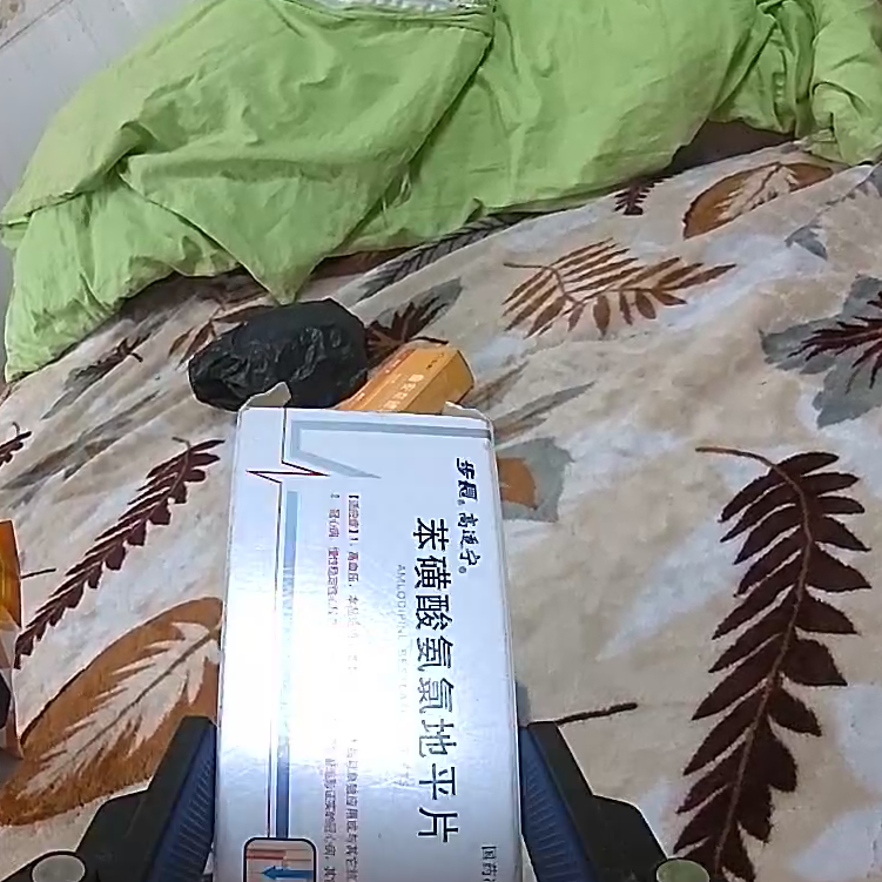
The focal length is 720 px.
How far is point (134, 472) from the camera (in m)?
0.513
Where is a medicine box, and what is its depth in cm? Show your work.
Pixel: (367, 673)
Opposite edges: (220, 711), (523, 716)
Size in the image = √((523 - 220)² + (716 - 711)²) = 303 px
Actual size ≈ 5.2 cm
Depth = focal length × actual size / size in the image = 720 × 5.2 / 303 = 12.4 cm
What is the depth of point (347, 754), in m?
0.117
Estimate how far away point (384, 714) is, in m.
0.120
